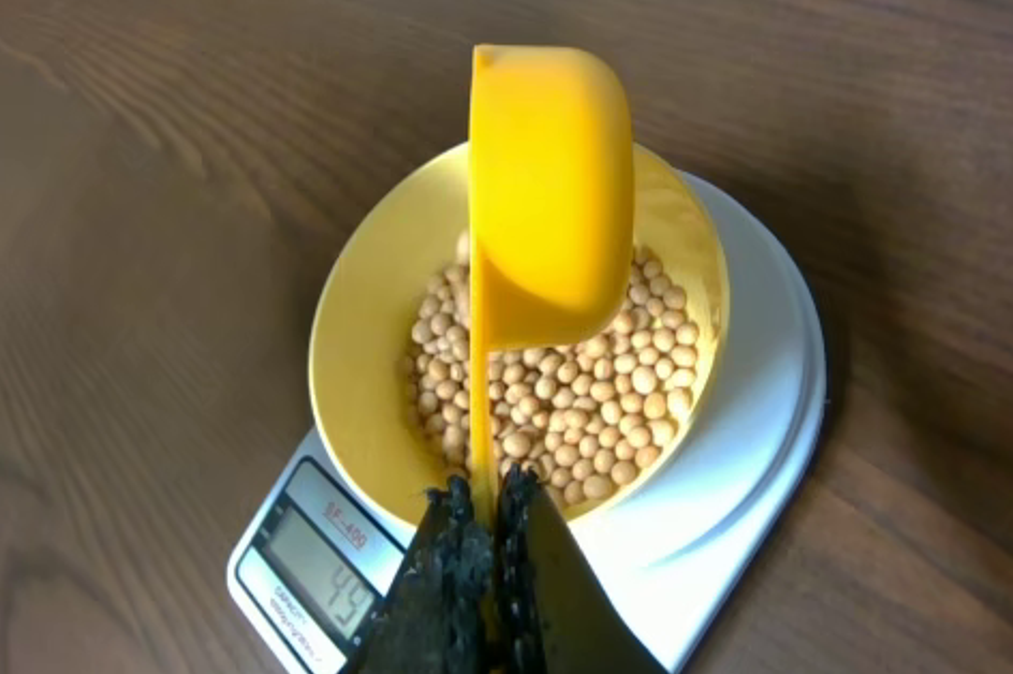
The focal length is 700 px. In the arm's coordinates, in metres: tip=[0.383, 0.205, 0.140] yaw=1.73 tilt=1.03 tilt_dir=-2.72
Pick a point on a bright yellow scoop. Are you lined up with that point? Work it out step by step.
Bright yellow scoop: pixel (550, 181)
Where the gripper would land if lowered straight down: (643, 637)
Gap right in the image ≈ 0.017 m, after correcting for the viewing angle (in raw pixels, the point is left of the landing spot)
Gap up in the image ≈ 0.055 m
Image right, in the arm's axes = (cos(yaw), sin(yaw)) = (cos(1.73), sin(1.73)) = (-0.159, 0.987)
Image up, in the arm's axes = (-sin(yaw), cos(yaw)) = (-0.987, -0.159)
Move = gap right * image right + gap up * image up = 0.017 * (-0.159, 0.987) + 0.055 * (-0.987, -0.159) = (-0.057, 0.008) m
Target = tip + move = (0.383, 0.205) + (-0.057, 0.008) = (0.326, 0.213) m
Length of the move = sqrt((-0.057)^2 + 0.008^2) = 0.058 m
Lined up (within 0.02 m)? 0.058 >= 0.02, so no
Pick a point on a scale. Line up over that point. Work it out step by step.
Scale: pixel (670, 546)
Where the gripper would land if lowered straight down: (643, 637)
Gap right in the image ≈ 0.013 m
Gap up in the image ≈ 0.021 m
Image right, in the arm's axes = (cos(yaw), sin(yaw)) = (cos(1.73), sin(1.73)) = (-0.159, 0.987)
Image up, in the arm's axes = (-sin(yaw), cos(yaw)) = (-0.987, -0.159)
Move = gap right * image right + gap up * image up = 0.013 * (-0.159, 0.987) + 0.021 * (-0.987, -0.159) = (-0.023, 0.009) m
Target = tip + move = (0.383, 0.205) + (-0.023, 0.009) = (0.360, 0.214) m
Length of the move = sqrt((-0.023)^2 + 0.009^2) = 0.025 m
Already lined up (within 0.02 m)? 0.025 >= 0.02, so no
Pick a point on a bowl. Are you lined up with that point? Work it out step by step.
Bowl: pixel (398, 250)
Where the gripper would land if lowered straight down: (643, 637)
Gap right in the image ≈ -0.055 m
Gap up in the image ≈ 0.110 m
Image right, in the arm's axes = (cos(yaw), sin(yaw)) = (cos(1.73), sin(1.73)) = (-0.159, 0.987)
Image up, in the arm's axes = (-sin(yaw), cos(yaw)) = (-0.987, -0.159)
Move = gap right * image right + gap up * image up = -0.055 * (-0.159, 0.987) + 0.110 * (-0.987, -0.159) = (-0.100, -0.072) m
Target = tip + move = (0.383, 0.205) + (-0.100, -0.072) = (0.283, 0.133) m
Length of the move = sqrt((-0.100)^2 + (-0.072)^2) = 0.123 m
Lined up (within 0.02 m)? 0.123 >= 0.02, so no
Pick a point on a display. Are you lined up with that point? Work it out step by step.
Display: pixel (320, 578)
Where the gripper would land if lowered straight down: (643, 637)
Gap right in the image ≈ -0.113 m
Gap up in the image ≈ 0.022 m
Image right, in the arm's axes = (cos(yaw), sin(yaw)) = (cos(1.73), sin(1.73)) = (-0.159, 0.987)
Image up, in the arm's axes = (-sin(yaw), cos(yaw)) = (-0.987, -0.159)
Move = gap right * image right + gap up * image up = -0.113 * (-0.159, 0.987) + 0.022 * (-0.987, -0.159) = (-0.004, -0.115) m
Target = tip + move = (0.383, 0.205) + (-0.004, -0.115) = (0.379, 0.090) m
Length of the move = sqrt((-0.004)^2 + (-0.115)^2) = 0.115 m
Lined up (within 0.02 m)? 0.115 >= 0.02, so no
